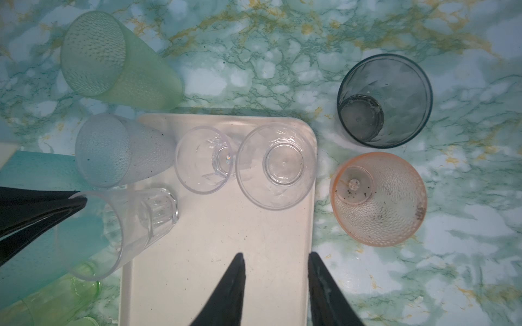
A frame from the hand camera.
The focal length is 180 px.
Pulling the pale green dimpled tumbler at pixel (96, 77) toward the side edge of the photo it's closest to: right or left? left
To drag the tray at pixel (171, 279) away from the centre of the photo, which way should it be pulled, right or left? left
